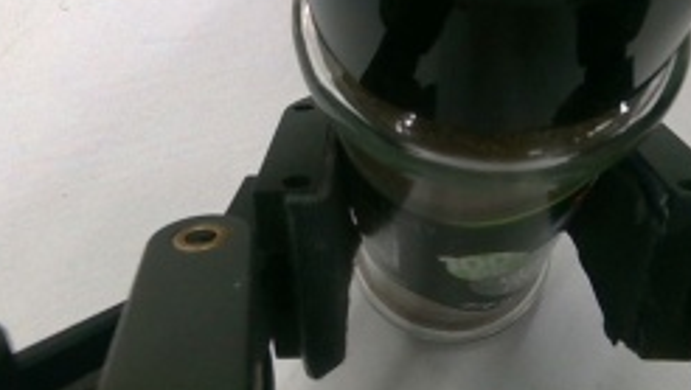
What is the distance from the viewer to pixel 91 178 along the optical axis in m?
0.152

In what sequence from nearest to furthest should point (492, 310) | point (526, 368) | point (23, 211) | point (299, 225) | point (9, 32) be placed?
point (299, 225) < point (492, 310) < point (526, 368) < point (23, 211) < point (9, 32)

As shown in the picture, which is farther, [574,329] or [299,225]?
[574,329]

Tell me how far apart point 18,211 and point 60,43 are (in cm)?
4.9

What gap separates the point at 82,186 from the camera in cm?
15.1

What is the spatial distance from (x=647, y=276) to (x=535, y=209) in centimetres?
1.5

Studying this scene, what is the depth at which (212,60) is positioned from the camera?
16.4 cm

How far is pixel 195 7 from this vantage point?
17.3cm

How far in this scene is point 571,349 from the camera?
121mm

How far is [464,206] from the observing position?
0.060 m

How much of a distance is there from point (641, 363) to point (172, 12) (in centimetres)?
14.7

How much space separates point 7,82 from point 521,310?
14.0 cm

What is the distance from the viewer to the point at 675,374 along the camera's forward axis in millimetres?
116

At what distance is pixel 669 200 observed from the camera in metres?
0.061

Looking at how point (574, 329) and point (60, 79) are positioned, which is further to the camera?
point (60, 79)

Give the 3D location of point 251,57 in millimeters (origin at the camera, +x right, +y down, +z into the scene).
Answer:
(-24, -36, 164)

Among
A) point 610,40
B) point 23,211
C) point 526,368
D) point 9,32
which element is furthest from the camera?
point 9,32

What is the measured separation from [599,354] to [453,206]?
0.079m

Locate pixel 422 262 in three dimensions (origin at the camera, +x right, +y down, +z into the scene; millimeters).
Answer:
(10, 9, 79)

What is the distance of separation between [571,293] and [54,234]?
116mm

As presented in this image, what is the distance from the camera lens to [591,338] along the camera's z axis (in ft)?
0.398

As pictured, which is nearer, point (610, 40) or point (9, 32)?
point (610, 40)

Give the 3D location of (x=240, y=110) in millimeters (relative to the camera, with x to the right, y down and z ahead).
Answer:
(-25, -21, 156)
